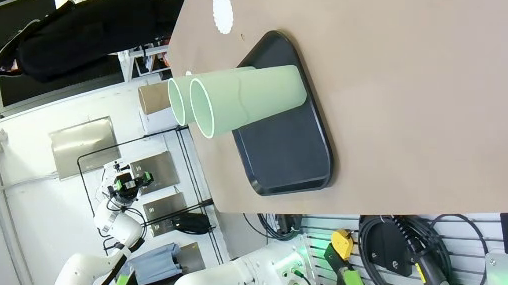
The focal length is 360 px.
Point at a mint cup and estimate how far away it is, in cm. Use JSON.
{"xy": [232, 100], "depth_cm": 47.4}
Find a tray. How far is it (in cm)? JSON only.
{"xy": [285, 152], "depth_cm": 65.0}
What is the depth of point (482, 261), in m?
0.460
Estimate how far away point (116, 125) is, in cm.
412.5
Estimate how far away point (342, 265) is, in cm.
83.5
